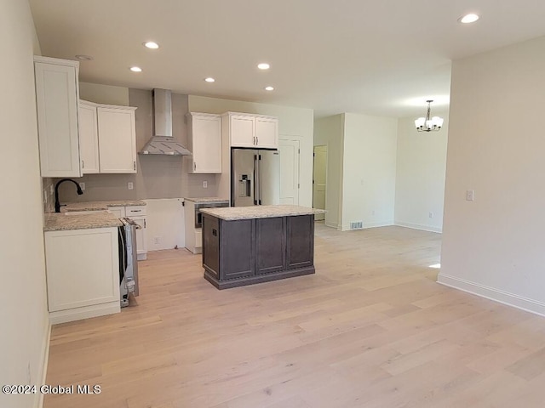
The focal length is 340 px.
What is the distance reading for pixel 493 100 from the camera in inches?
145

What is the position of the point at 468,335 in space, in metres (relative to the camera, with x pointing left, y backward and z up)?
(-1.69, -2.96, -1.14)

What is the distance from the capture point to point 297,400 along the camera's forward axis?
2.10m

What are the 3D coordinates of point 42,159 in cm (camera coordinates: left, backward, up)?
(203, -302, 39)

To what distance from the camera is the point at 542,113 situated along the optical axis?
331 centimetres

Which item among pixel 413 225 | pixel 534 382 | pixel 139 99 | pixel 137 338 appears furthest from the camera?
pixel 413 225

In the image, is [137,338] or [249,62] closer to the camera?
[137,338]

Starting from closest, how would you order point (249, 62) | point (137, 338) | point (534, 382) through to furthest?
point (534, 382)
point (137, 338)
point (249, 62)

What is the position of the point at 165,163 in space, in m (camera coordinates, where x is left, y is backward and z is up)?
(1.84, -5.90, 0.70)

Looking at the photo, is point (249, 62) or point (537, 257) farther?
point (249, 62)

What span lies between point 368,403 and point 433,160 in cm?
688

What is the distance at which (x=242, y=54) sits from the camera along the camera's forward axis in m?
3.96

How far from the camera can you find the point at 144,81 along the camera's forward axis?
5074 mm

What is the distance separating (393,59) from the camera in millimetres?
4066

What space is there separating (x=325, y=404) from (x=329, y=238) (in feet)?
17.0

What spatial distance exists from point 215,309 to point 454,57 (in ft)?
12.7

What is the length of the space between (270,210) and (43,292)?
2.57 meters

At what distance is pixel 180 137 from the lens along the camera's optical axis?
5.99 m

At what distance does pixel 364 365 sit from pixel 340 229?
5.72m

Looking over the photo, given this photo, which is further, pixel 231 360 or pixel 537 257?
pixel 537 257

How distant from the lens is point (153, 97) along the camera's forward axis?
18.3 ft

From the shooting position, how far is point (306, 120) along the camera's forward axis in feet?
24.1

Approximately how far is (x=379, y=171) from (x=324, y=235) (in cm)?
243
